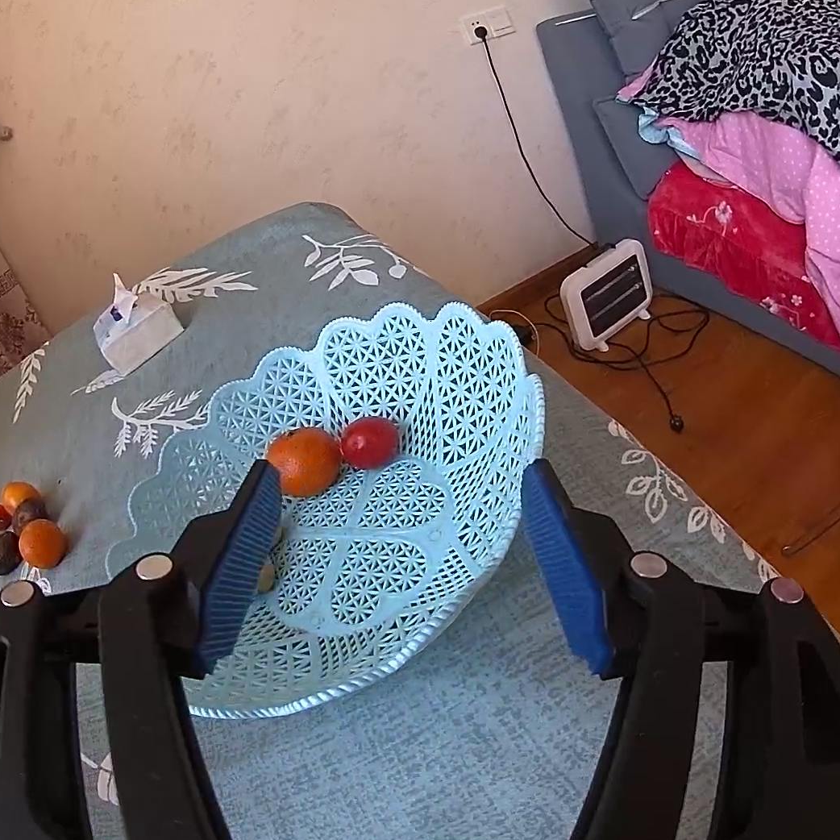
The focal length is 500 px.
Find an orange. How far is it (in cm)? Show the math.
Location: (305, 455)
Edge pixels: (292, 431), (321, 492)
Apparent span = sqrt((321 - 292)**2 + (492 - 431)**2) = 68 px
Physical span ~ 3.5 cm
Depth = focal length * physical span / apparent span = 500 * 3.5 / 68 = 25.7 cm
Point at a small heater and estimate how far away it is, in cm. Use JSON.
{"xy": [610, 292], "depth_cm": 133.0}
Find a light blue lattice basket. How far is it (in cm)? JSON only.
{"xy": [377, 561], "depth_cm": 20.4}
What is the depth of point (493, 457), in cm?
20.3
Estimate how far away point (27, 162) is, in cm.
101.7
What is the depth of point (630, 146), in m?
1.32
